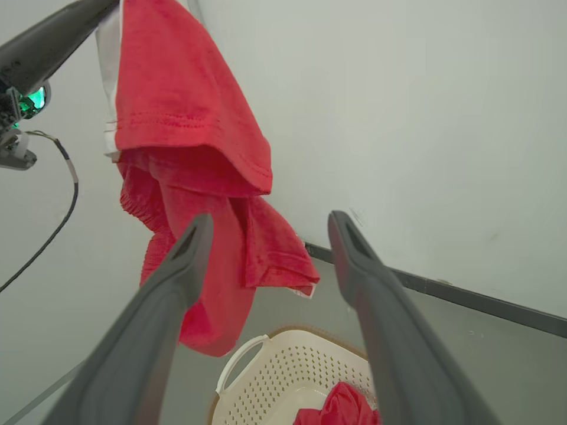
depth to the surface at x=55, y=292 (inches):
22
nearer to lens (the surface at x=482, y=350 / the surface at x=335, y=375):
surface at x=335, y=375
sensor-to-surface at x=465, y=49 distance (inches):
17
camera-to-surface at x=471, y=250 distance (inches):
22
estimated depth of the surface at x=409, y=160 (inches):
22
